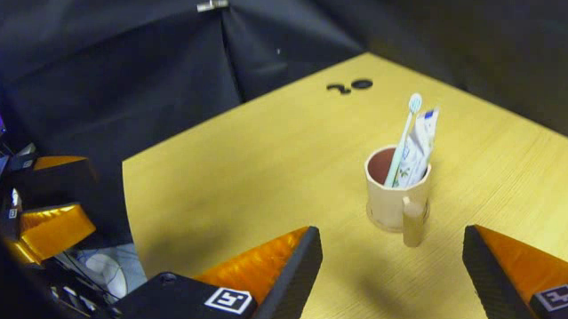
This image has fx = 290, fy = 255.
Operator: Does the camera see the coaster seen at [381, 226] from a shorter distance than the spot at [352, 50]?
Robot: yes
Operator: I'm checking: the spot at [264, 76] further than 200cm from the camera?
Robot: no
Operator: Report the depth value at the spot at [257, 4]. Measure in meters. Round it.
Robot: 0.81m
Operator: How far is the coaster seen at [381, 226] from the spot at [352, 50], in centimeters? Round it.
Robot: 61cm
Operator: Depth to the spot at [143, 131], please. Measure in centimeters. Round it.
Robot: 108cm
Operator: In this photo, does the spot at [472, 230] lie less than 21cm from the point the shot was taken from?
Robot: yes
